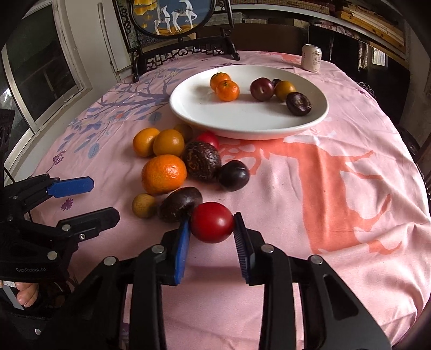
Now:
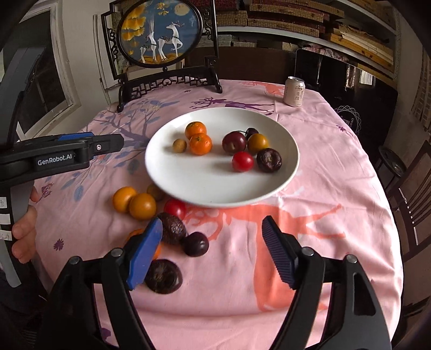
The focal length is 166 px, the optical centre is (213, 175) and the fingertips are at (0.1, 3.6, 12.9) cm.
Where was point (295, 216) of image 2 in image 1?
[333, 155]
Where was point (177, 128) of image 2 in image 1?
[200, 81]
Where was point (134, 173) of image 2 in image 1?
[157, 123]
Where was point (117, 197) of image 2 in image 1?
[139, 138]
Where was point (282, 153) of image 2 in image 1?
[310, 100]
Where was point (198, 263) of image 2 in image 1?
[237, 200]
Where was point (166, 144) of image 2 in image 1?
[190, 95]
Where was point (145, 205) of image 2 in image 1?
[171, 140]
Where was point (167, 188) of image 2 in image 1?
[197, 121]
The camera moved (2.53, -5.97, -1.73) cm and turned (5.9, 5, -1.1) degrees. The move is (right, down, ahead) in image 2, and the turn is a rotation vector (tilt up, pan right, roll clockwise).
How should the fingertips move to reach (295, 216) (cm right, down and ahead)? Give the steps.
Same point in image 1: (333, 155)
Lens distortion: too large to triangulate
Depth ≈ 19.6 cm
Right of the camera ≈ 10.8 cm
Down from the camera ≈ 5.4 cm
From the fingertips = (right, down, depth) - fingertips = (10.8, 5.4, 19.6) - (0.1, 3.6, 12.9) = (10.7, 1.8, 6.7) cm
Between the fingers? no
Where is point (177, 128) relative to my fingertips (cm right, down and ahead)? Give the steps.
Same point in image 1: (200, 81)
Lens distortion: too large to triangulate
Depth ≈ 32.5 cm
Right of the camera ≈ -7.4 cm
Down from the camera ≈ -9.8 cm
From the fingertips = (right, down, depth) - fingertips = (-7.4, -9.8, 32.5) - (0.1, 3.6, 12.9) = (-7.5, -13.4, 19.6) cm
Between the fingers? no
